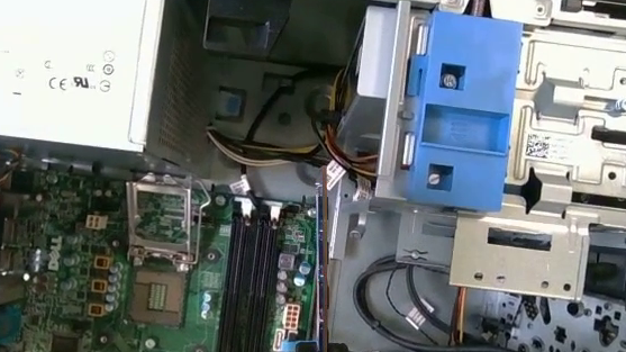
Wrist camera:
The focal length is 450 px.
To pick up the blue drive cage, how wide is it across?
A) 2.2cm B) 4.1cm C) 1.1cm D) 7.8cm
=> B
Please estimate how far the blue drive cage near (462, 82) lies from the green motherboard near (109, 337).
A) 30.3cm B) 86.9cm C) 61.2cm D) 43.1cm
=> A
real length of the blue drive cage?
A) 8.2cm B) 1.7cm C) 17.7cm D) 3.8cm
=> A
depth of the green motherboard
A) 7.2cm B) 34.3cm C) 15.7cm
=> B
